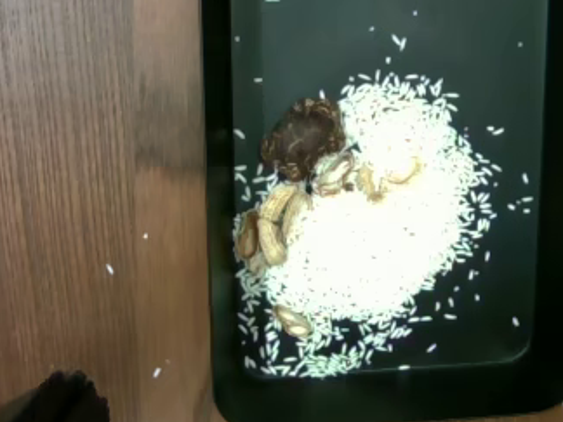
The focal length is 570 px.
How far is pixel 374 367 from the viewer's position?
31.3 centimetres

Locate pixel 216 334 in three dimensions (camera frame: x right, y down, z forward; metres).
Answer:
(-0.033, 0.065, 0.310)

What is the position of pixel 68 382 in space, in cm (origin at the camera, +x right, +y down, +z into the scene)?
(-3.2, 2.6, 9.3)

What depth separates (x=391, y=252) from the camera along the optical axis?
0.30m

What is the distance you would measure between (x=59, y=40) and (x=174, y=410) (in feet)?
0.65

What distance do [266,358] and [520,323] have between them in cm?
14.6

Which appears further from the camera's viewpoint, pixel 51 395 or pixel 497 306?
pixel 497 306

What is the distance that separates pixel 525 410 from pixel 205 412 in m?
0.18

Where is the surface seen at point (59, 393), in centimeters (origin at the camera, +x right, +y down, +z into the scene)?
(-3.3, 2.7, 9.1)

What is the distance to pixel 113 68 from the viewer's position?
0.29 metres

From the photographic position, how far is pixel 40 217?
30.3 centimetres

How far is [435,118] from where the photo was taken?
0.957 feet

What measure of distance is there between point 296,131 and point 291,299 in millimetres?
90

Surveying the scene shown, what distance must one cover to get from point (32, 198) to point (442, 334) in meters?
0.23

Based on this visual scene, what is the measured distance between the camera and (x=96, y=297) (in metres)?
0.31

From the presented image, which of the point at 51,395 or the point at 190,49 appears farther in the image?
the point at 190,49

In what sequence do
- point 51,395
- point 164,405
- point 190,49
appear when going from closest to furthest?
point 51,395 < point 190,49 < point 164,405

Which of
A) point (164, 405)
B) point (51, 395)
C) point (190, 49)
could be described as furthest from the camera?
point (164, 405)

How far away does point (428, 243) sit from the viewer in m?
0.30

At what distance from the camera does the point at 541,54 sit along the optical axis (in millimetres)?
288

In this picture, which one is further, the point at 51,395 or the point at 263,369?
the point at 263,369

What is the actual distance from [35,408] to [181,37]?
23.3 centimetres

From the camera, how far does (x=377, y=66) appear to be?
0.29m
